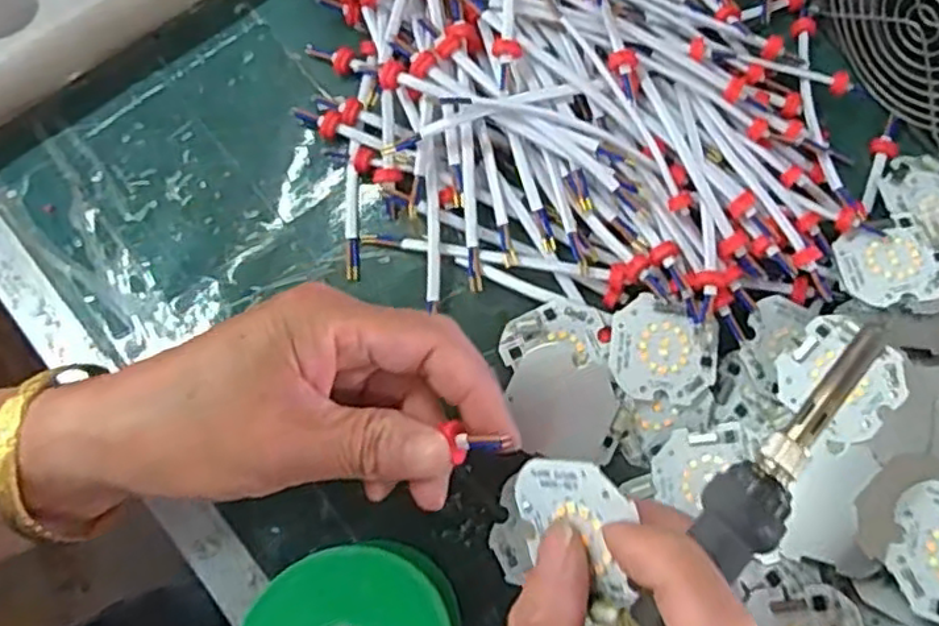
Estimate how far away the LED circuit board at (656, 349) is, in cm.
32.7
